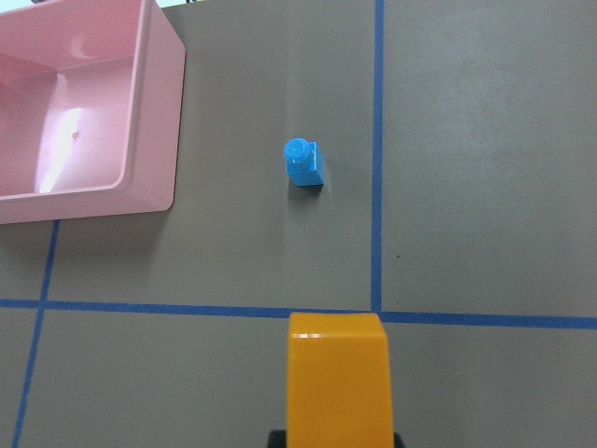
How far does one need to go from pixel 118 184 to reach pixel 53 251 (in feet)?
0.647

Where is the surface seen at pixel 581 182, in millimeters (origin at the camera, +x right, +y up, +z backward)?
(255, 36, -389)

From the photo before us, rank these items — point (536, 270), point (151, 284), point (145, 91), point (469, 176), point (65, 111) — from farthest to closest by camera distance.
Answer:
point (65, 111) > point (151, 284) > point (145, 91) > point (469, 176) > point (536, 270)

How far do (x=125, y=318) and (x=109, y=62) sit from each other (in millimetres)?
345

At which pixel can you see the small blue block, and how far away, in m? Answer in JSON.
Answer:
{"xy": [304, 164], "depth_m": 0.415}

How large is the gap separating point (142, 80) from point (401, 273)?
1.062 feet

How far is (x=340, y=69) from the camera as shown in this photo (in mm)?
486

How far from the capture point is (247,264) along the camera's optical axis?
1.490ft

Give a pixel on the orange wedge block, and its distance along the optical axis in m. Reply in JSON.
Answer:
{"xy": [338, 379], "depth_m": 0.131}

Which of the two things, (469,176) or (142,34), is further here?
(142,34)

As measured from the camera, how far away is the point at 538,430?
0.349 m

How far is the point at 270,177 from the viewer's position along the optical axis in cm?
47.4

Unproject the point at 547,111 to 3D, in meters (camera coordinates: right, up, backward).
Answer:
(0.237, 0.107, -0.413)

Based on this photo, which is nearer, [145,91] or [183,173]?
[145,91]

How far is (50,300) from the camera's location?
50.9cm

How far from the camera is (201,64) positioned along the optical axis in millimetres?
539

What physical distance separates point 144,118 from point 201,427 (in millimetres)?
314

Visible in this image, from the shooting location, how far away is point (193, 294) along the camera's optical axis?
462 millimetres

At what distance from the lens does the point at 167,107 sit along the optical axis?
1.606 ft
